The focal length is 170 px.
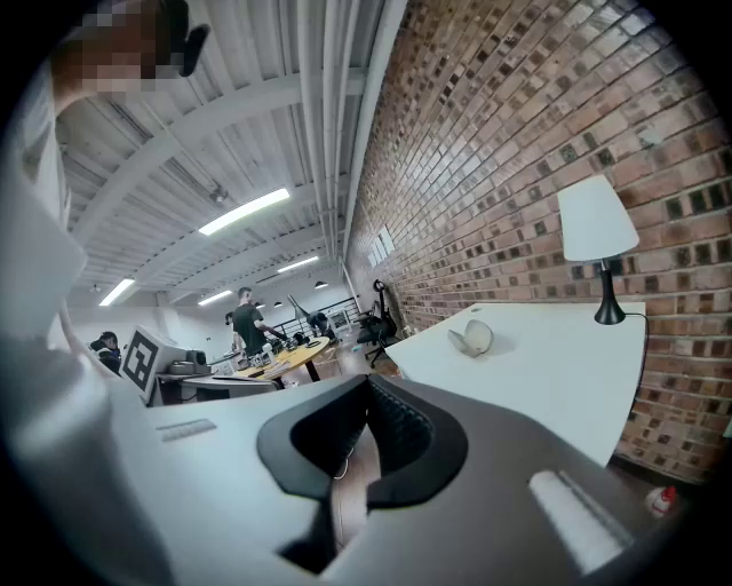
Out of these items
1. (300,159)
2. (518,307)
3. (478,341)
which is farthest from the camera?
(300,159)

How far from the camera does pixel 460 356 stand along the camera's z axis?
19.58 inches

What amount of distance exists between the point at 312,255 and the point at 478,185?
437.2 cm

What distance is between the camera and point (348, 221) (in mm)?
3305

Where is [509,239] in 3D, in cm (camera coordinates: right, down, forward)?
(58.8, -21.2, 59.0)

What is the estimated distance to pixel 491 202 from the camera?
0.601 meters

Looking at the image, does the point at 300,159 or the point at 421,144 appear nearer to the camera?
the point at 421,144

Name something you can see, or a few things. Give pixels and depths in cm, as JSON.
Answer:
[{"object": "case", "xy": [471, 338], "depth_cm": 51.4}]

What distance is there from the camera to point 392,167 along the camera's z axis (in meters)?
1.189

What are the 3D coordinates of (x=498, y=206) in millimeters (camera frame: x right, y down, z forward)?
(539, -349, 579)

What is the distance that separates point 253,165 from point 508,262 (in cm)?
266.6

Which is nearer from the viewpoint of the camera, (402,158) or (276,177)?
(402,158)

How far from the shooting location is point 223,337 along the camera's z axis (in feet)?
12.396

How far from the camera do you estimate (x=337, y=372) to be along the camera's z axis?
2.604 meters

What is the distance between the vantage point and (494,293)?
30.17 inches

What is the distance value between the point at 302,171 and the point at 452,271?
8.013 ft

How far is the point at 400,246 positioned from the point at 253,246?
147.63 inches

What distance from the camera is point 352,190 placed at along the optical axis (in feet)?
7.679
